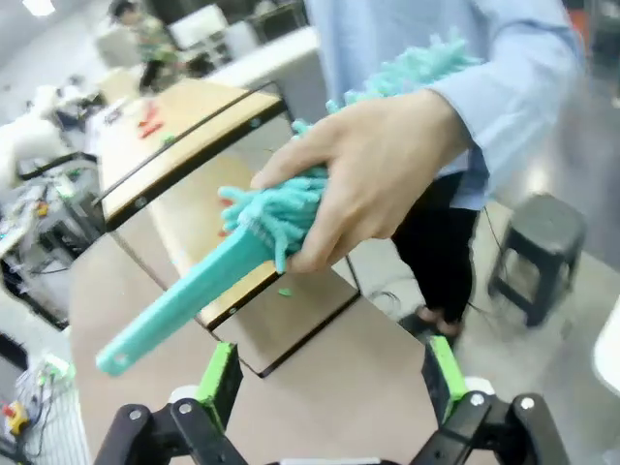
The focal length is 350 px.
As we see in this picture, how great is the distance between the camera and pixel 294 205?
224mm

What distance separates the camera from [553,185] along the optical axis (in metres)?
1.597

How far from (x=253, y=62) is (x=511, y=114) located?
6.682 ft

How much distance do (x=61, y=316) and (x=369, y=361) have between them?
8.636ft

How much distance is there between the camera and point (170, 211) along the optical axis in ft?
1.994

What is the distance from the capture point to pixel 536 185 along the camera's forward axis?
164.0cm

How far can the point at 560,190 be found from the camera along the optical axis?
1.559 meters

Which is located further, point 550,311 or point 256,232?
point 550,311

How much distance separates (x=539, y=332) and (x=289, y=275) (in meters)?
1.183

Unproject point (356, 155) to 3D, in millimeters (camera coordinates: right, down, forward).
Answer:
(29, -53, 214)

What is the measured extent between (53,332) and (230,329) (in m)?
0.696

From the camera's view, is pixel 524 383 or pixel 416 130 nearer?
pixel 416 130

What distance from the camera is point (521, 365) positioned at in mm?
1145

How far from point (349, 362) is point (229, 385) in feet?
1.307

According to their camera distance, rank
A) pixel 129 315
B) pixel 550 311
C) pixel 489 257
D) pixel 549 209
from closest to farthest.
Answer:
1. pixel 129 315
2. pixel 549 209
3. pixel 550 311
4. pixel 489 257

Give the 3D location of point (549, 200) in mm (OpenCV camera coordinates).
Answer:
(899, -148, 1087)

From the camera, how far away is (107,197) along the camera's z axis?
0.274 meters

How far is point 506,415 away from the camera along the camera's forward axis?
85 millimetres

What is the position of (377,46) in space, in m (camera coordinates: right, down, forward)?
(0.103, -0.298, 0.473)

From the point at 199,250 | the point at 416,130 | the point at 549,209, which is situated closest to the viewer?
the point at 416,130

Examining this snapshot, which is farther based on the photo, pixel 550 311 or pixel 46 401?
pixel 550 311

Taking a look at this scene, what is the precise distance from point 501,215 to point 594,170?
0.727m

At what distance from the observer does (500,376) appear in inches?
45.41
